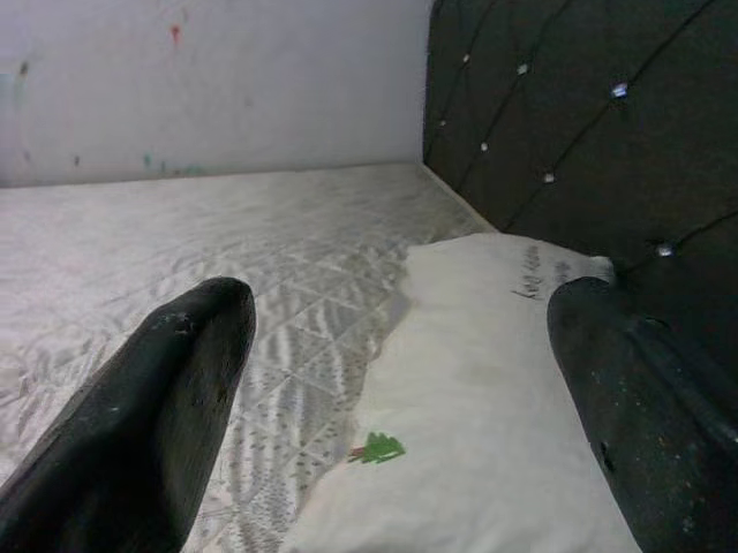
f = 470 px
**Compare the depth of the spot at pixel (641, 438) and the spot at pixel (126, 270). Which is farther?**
Farther: the spot at pixel (126, 270)

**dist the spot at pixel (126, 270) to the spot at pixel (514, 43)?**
Approximately 34 inches.

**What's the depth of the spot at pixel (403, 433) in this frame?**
That's 16 inches.

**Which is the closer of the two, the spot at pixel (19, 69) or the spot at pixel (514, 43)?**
The spot at pixel (514, 43), by the look of it.

